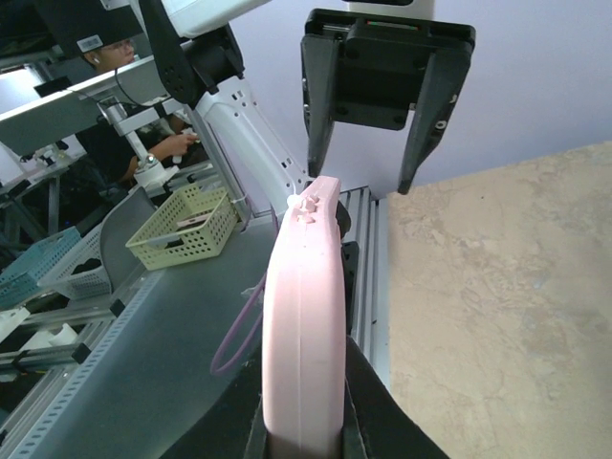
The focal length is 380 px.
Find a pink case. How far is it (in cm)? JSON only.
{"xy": [304, 313], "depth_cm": 6.3}
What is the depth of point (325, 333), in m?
0.061
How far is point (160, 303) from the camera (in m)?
0.737
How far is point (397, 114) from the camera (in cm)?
25.1
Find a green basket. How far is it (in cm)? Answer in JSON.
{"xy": [163, 246], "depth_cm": 81.6}
